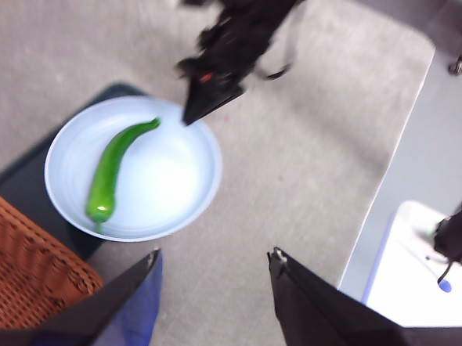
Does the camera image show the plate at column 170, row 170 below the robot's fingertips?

No.

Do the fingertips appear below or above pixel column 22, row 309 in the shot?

In the shot, the fingertips are above pixel column 22, row 309.

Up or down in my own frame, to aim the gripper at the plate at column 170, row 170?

To aim directly at the plate at column 170, row 170, the end effector must shift, in its own frame, down.

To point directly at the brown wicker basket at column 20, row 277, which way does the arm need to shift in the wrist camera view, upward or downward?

For the fingers to point right at the brown wicker basket, the wrist-cam view says move down.

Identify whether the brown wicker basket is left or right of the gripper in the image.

Relative to the end effector, the brown wicker basket falls on the left.

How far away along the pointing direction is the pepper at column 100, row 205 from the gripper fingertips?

Along the gripper's pointing direction, the pepper lies ahead of the fingertips by 262 millimeters.

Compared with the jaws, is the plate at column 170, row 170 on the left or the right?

The plate lies to the gripper's left.

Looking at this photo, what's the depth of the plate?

The plate lies at roughly 482 millimeters from the camera.

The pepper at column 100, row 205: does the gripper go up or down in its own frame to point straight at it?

For pointing at the pepper at column 100, row 205, the required vertical shift in the gripper's frame is down.

